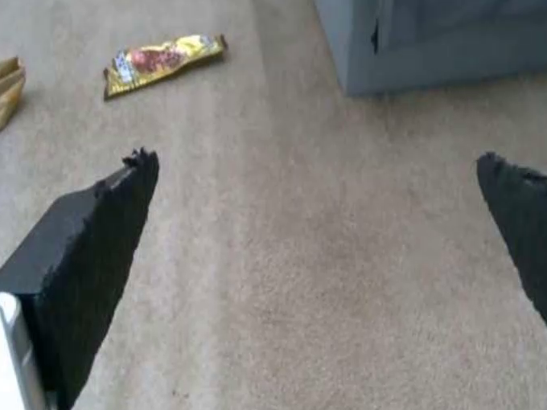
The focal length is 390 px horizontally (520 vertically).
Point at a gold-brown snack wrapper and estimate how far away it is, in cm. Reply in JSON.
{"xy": [134, 68], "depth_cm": 63.8}
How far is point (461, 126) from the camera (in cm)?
56.4
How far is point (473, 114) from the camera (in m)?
0.578
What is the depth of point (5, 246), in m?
0.473
